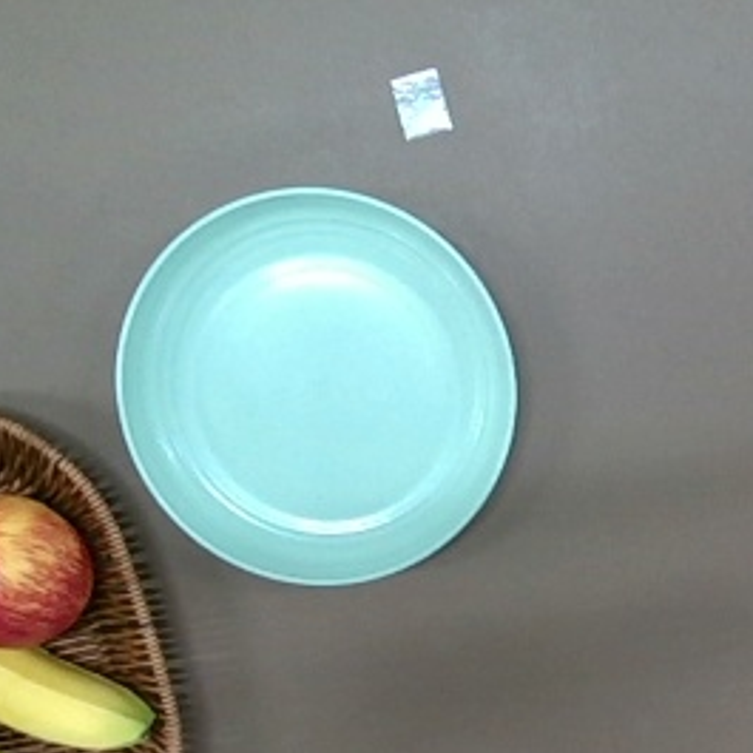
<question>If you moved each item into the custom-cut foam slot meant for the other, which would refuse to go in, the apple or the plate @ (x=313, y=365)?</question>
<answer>The plate.</answer>
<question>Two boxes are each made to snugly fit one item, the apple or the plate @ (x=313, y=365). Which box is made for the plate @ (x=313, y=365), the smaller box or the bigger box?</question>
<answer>The bigger box.</answer>
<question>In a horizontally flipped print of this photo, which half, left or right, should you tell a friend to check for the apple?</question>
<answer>Right.</answer>
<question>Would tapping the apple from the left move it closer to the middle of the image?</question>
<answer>Yes.</answer>
